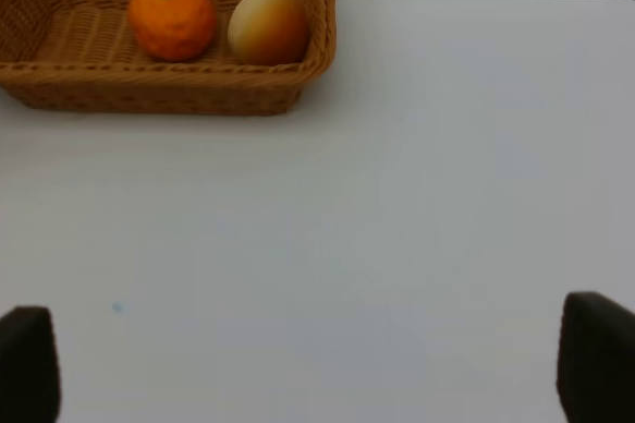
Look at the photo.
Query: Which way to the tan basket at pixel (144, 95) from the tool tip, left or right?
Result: left
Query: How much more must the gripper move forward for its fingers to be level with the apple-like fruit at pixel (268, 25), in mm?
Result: 429
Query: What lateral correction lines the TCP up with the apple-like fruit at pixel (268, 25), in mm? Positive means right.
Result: -16
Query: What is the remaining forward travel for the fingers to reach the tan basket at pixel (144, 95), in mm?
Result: 412
